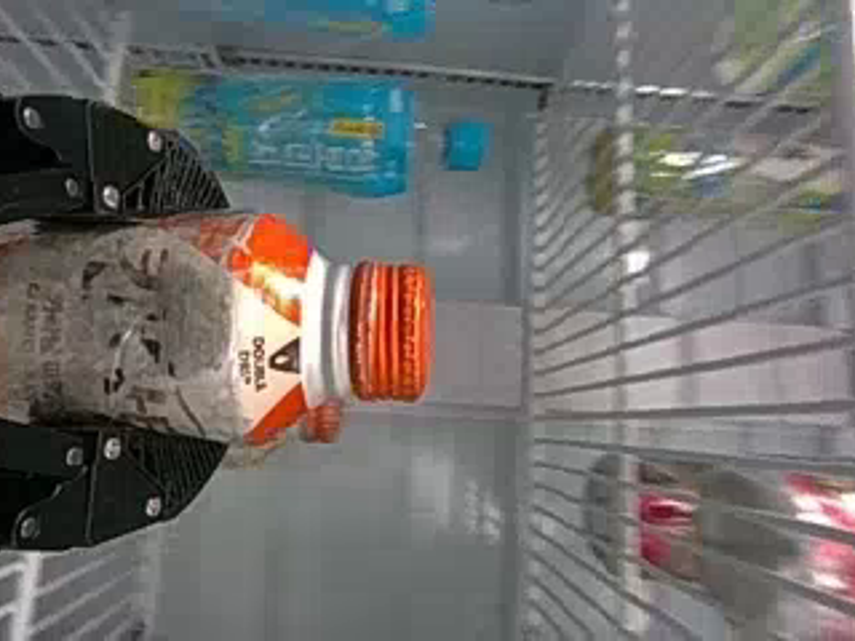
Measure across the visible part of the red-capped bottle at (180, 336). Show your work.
Physical span: about 5.5 cm
Opposite edges: (180, 217), (180, 431)
Apparent span = 431 - 217 = 214 px
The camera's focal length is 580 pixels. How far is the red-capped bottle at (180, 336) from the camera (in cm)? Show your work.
Depth = focal length * physical span / apparent span = 580 * 5.5 / 214 = 14.9 cm
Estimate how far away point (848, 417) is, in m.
0.47
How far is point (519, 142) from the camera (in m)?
0.52
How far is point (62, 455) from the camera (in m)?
0.12
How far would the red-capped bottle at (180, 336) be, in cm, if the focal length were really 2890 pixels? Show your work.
Depth = focal length * physical span / apparent span = 2890 * 5.5 / 214 = 74.3 cm
